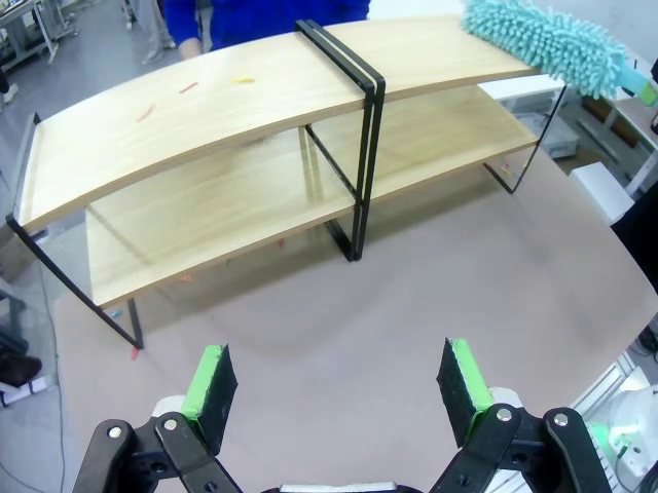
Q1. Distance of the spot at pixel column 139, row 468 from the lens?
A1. ~3.2 inches

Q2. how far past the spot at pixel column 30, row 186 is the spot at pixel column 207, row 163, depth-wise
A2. ~10.1 inches

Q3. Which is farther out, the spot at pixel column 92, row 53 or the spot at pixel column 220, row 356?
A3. the spot at pixel column 92, row 53

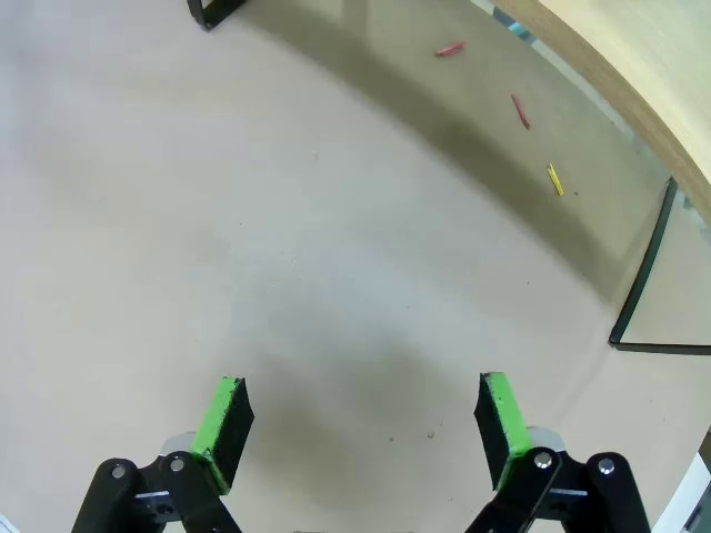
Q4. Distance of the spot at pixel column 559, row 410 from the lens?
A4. ~10.2 inches

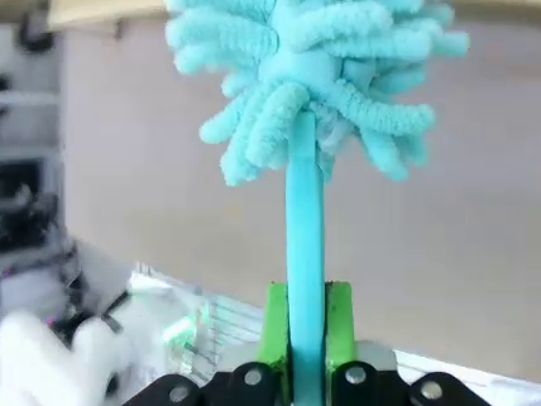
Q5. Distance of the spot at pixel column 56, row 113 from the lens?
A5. ~92.0 inches

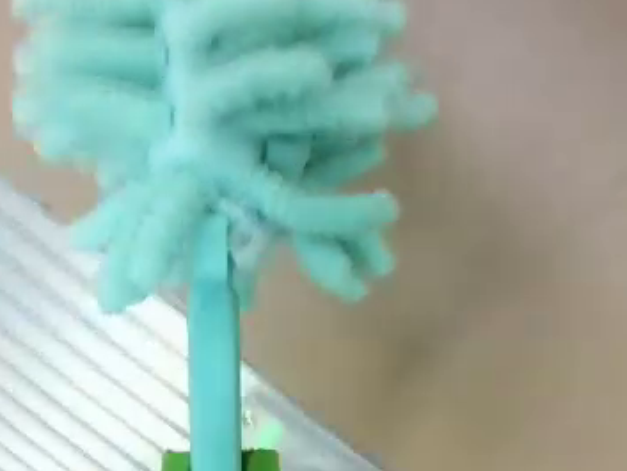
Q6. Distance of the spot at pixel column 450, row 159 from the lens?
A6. ~12.0 inches

